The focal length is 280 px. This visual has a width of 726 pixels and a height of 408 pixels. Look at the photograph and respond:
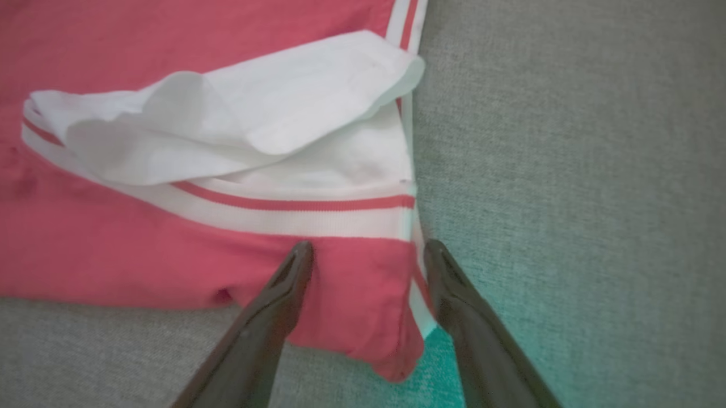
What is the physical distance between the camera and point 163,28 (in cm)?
13.1

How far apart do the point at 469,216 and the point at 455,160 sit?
0.02m

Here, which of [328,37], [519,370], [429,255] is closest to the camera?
[519,370]

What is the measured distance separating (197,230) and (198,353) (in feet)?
0.15

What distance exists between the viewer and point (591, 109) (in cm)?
11.6

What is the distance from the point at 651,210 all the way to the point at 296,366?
0.15 meters

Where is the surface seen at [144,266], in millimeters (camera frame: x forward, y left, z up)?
(101, 81, -14)

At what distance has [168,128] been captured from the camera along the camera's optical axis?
0.10 m

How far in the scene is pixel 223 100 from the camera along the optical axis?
0.10m

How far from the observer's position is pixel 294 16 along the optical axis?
0.13 m

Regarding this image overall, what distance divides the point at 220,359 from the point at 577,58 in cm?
17.6

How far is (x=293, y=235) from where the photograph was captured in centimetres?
10.2

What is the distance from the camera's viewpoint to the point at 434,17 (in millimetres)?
127

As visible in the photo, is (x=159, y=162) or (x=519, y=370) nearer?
(x=519, y=370)

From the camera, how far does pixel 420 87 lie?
11.9 centimetres

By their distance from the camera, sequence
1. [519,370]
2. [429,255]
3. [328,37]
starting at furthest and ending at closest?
[328,37]
[429,255]
[519,370]

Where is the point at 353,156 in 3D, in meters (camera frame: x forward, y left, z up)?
(0.101, 0.004, 0.026)

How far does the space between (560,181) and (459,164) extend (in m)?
0.04

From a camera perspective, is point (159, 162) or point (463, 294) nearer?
point (463, 294)

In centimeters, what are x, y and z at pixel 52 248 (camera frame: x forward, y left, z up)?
(10.4, 12.3, -0.8)

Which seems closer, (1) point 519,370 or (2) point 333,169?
(1) point 519,370

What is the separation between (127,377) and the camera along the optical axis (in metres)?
0.10

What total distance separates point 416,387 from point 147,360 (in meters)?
0.10
